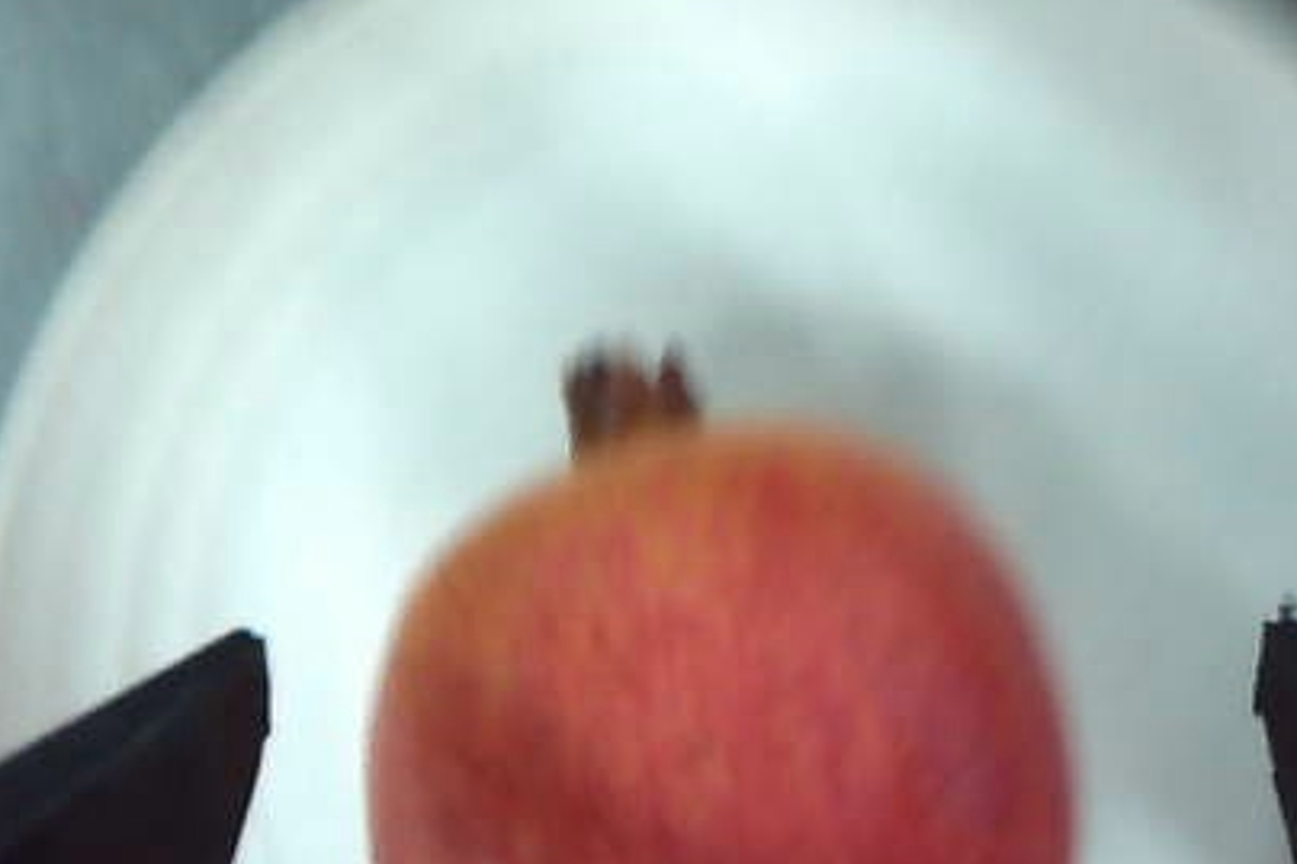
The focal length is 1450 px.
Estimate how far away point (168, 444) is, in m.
0.199
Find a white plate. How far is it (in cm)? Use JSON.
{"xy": [971, 162], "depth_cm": 19.8}
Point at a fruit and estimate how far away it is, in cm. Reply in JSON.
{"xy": [720, 804], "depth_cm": 12.2}
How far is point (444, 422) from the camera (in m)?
0.206
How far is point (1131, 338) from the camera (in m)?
0.195
